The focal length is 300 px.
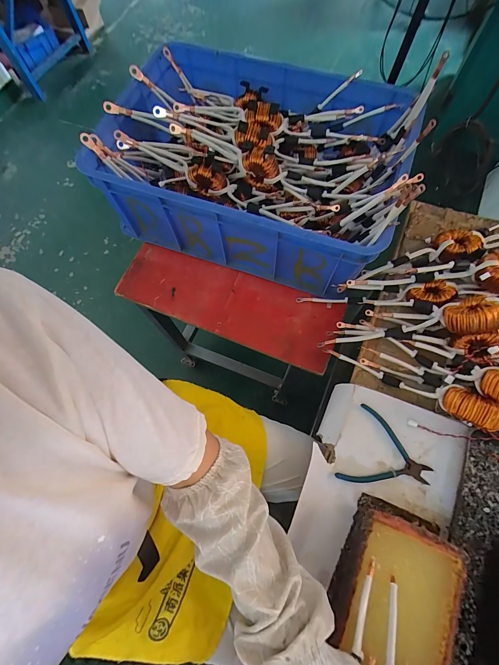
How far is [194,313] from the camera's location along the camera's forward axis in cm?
68.0

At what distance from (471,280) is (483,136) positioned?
1400 mm

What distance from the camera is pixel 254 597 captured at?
27.7cm

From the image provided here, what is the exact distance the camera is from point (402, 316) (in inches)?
22.04

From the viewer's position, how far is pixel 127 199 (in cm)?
61.4

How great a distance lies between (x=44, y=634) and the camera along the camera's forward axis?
0.198 m

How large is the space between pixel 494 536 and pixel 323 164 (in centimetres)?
74.2

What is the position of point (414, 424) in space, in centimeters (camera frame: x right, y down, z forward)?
(27.8, 15.6, 50.2)

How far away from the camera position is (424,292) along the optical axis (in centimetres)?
56.3

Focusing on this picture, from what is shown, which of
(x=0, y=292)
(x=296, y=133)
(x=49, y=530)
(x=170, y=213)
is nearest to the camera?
(x=0, y=292)

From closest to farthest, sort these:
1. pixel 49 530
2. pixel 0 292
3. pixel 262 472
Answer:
pixel 0 292 → pixel 49 530 → pixel 262 472

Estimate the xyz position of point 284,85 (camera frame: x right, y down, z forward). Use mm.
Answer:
(87, -620, 747)

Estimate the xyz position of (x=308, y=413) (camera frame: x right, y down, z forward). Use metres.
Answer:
(0.236, 0.322, 1.181)

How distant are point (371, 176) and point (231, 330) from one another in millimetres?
470

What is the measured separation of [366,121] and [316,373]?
1.884ft

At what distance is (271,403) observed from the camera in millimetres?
1227

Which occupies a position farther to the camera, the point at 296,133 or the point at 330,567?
the point at 296,133

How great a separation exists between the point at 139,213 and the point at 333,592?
0.762 m

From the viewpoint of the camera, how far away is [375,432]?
0.502 metres

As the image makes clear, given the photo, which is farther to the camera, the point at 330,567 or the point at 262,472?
the point at 262,472

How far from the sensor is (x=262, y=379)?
3.554 feet

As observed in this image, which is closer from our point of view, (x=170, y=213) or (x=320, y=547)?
(x=320, y=547)

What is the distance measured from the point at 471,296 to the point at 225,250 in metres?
0.488
